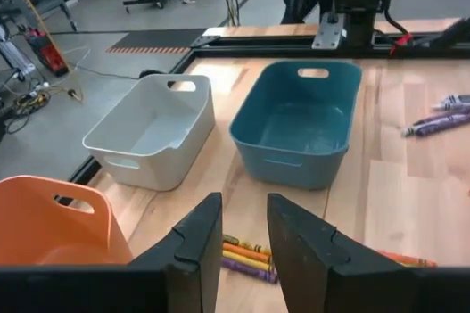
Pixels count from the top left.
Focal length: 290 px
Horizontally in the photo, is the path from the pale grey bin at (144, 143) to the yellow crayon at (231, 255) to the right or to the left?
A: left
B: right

B

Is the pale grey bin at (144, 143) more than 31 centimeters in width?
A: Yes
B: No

B

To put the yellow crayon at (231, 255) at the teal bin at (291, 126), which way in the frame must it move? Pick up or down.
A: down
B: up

B

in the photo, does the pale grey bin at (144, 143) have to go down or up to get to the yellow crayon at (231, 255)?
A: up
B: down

B

